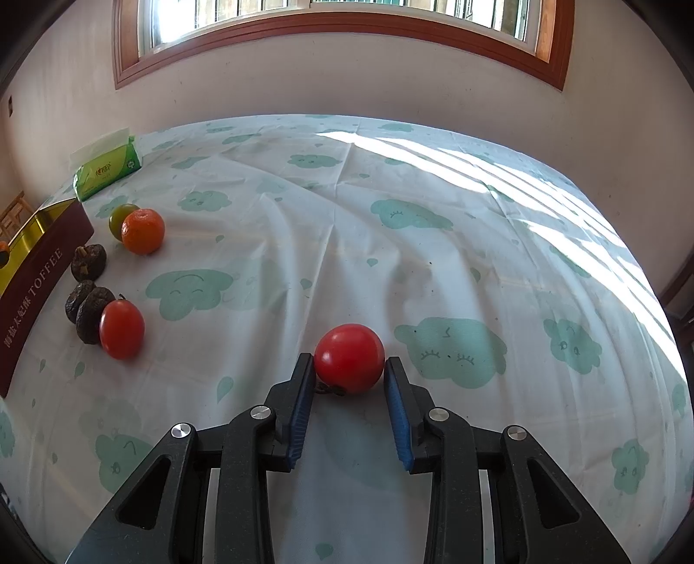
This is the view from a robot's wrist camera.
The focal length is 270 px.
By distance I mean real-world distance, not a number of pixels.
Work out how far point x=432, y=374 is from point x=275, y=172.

10.0 inches.

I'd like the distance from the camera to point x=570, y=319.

6.1 inches.

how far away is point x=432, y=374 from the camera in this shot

5.1 inches.

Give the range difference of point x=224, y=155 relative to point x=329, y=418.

7.6 inches.

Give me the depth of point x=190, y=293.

6.0 inches.

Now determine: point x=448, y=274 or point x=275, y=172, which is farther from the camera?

Point x=275, y=172.

